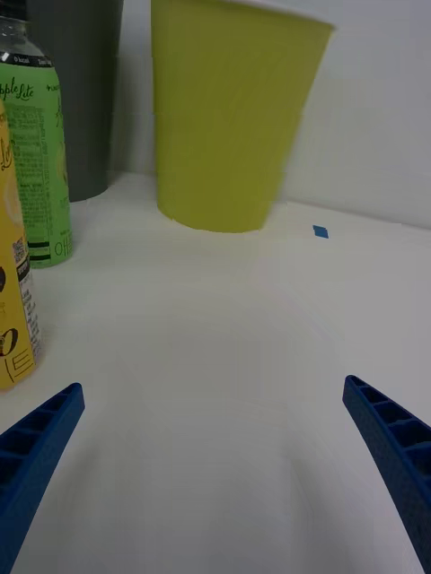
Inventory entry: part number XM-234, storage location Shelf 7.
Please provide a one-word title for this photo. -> Containers
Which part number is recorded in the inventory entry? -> Part number XM-234
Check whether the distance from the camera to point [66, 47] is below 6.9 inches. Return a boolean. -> false
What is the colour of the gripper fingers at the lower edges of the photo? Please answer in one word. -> Blue
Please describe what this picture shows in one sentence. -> The picture shows a pale surface viewed between two blue gripper fingers, with a green bottle and part of a yellow labelled container at the left, a dark cylindrical object behind them, and a large yellow-green tapered container towards the back.
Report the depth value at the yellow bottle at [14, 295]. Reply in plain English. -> Its depth is about 7.4 inches.
